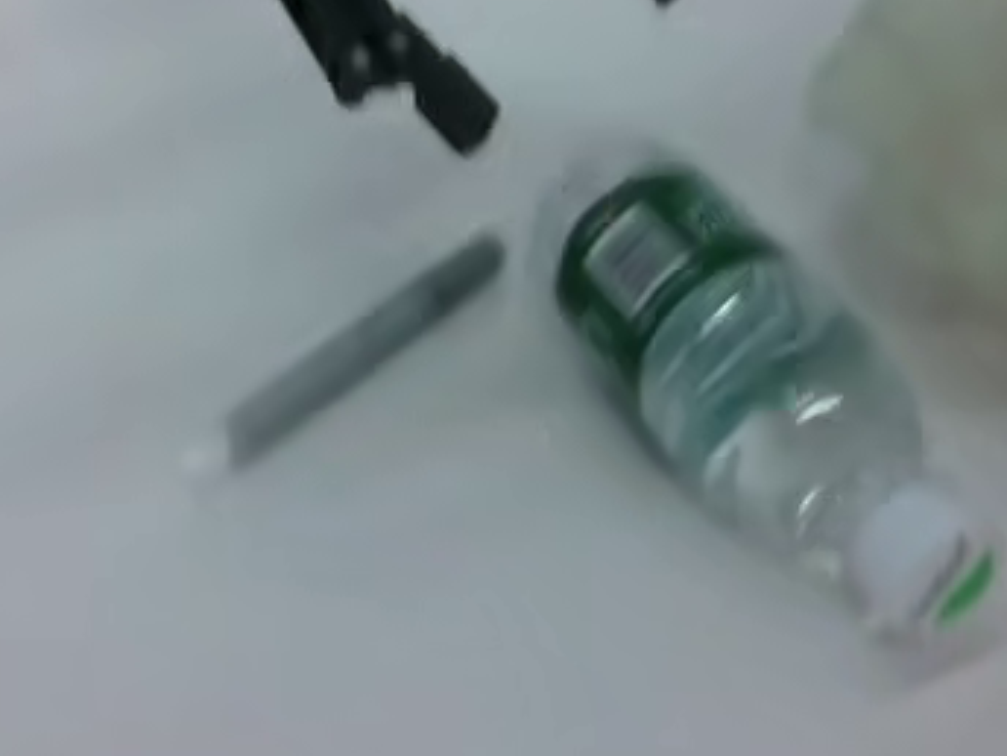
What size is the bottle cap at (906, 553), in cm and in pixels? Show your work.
Real size ≈ 3.0 cm
Endpoints: (870, 517), (967, 615)
Size in the image = √((967 − 870)² + (615 − 517)²) = 138 px
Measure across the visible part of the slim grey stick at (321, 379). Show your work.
Real size ≈ 12.0 cm
Endpoints: (201, 470), (501, 245)
Size in the image = √((501 − 201)² + (470 − 245)²) = 375 px
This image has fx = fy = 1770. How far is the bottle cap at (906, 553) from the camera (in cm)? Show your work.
Distance from the camera = focal length × real size ÷ size in the image = 1770 × 3.0 ÷ 138 = 38.5 cm
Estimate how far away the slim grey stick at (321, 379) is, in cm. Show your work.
Distance from the camera = focal length × real size ÷ size in the image = 1770 × 12.0 ÷ 375 = 56.6 cm
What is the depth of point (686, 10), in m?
0.70
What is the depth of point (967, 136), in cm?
56.6
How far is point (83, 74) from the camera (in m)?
0.73
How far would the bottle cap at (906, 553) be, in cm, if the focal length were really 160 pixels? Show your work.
Distance from the camera = focal length × real size ÷ size in the image = 160 × 3.0 ÷ 138 = 3.5 cm
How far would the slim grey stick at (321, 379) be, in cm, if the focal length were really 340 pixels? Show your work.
Distance from the camera = focal length × real size ÷ size in the image = 340 × 12.0 ÷ 375 = 10.9 cm
